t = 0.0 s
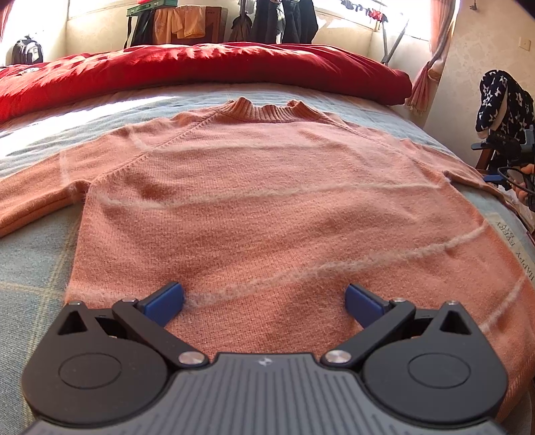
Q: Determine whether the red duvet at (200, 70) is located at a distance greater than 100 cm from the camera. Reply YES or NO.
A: NO
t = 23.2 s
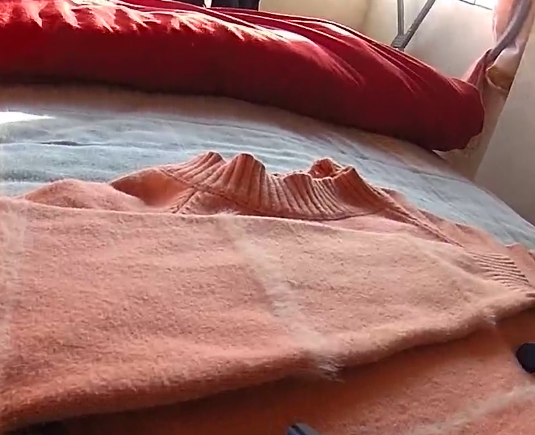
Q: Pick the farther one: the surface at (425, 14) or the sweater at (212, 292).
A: surface at (425, 14)
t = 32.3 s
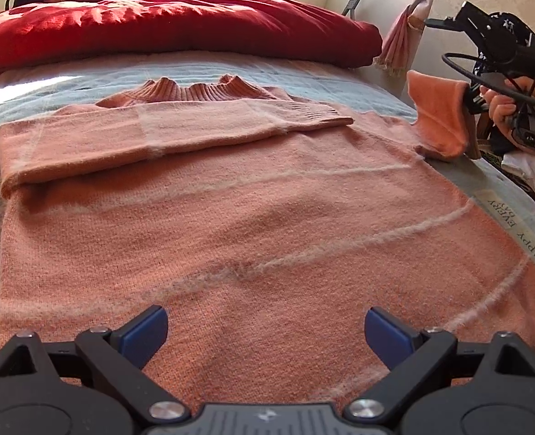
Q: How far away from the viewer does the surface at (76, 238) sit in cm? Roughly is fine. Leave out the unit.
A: 20
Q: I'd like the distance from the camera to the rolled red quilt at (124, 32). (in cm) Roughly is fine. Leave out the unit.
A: 57
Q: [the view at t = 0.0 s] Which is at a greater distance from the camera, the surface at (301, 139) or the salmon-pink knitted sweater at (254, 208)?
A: surface at (301, 139)
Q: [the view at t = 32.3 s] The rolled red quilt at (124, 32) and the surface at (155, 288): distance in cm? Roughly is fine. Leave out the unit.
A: 62
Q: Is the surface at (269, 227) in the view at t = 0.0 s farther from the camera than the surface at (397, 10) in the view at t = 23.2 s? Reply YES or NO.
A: NO
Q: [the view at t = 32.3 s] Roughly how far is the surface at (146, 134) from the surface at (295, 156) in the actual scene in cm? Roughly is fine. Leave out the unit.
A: 14
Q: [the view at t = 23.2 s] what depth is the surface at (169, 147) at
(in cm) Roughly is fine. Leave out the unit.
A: 43
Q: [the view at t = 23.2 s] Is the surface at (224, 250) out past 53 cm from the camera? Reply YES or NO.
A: NO
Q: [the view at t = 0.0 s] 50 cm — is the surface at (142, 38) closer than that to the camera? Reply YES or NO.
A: NO
